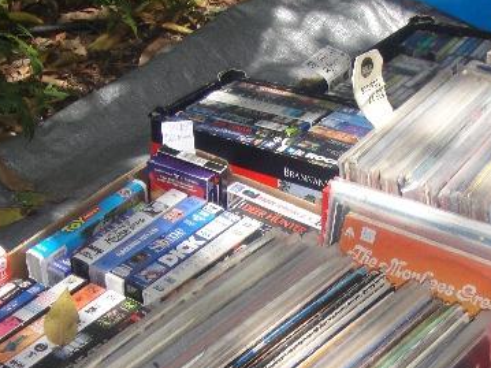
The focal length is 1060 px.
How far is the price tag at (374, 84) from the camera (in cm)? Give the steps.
Edges: (362, 52), (378, 129)
Actual size: about 18.1 cm
Apparent size = sqrt((378 - 362)^2 + (129 - 52)^2) = 79 px
Distance = focal length * actual size / apparent size = 1060 * 18.1 / 79 = 242.9 cm
